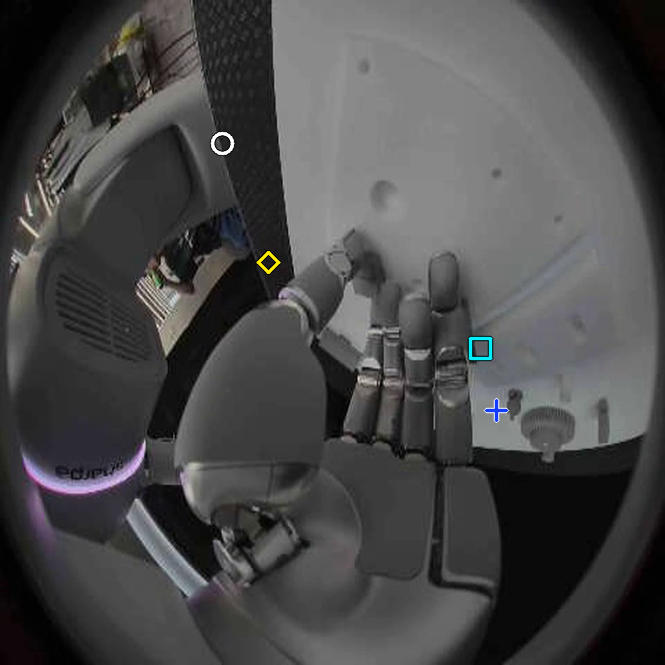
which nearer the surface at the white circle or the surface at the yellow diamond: The surface at the white circle.
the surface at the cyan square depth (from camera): 0.113 m.
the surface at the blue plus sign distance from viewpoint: 0.157 m.
